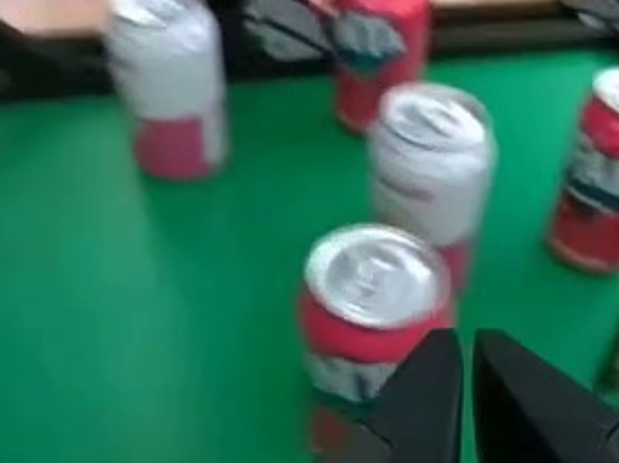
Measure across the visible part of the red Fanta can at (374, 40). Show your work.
Physical size ≈ 6.8 cm
Opposite edges: (331, 40), (429, 40)
Size in pixels = 429 − 331 = 98 px
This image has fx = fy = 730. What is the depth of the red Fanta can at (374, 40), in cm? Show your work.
Depth = focal length × physical size ÷ size in pixels = 730 × 6.8 ÷ 98 = 50.7 cm
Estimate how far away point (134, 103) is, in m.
0.45
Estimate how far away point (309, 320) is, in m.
0.29
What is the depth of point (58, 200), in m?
0.48
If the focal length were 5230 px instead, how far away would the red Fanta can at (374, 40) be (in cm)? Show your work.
Depth = focal length × physical size ÷ size in pixels = 5230 × 6.8 ÷ 98 = 362.9 cm
